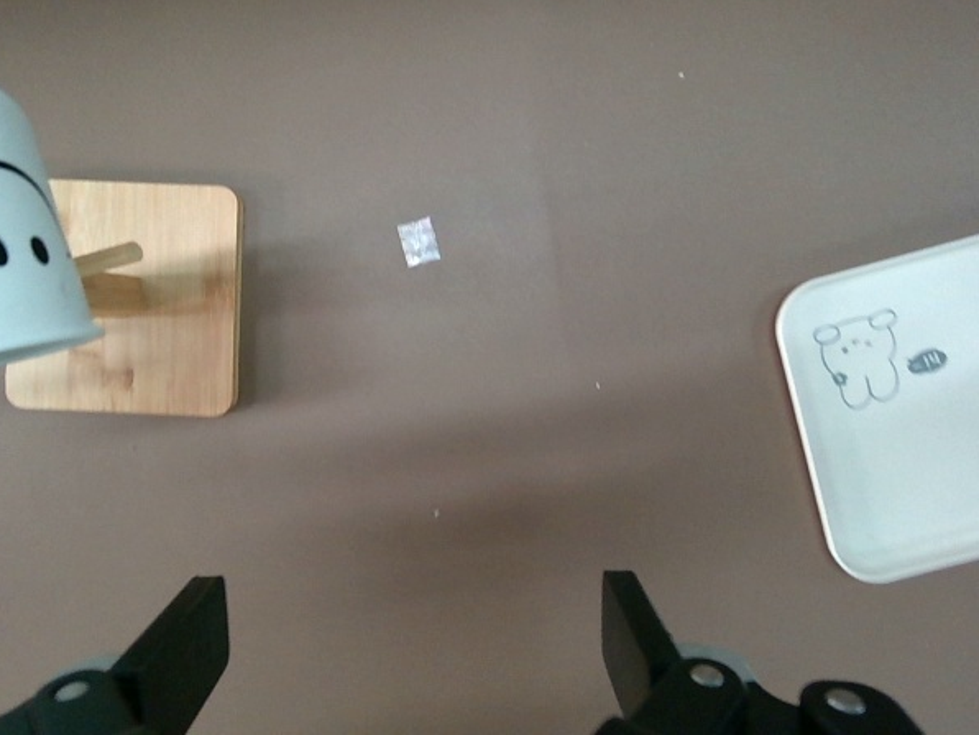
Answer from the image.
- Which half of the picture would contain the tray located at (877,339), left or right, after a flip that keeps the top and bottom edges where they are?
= left
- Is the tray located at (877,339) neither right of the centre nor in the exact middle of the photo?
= no
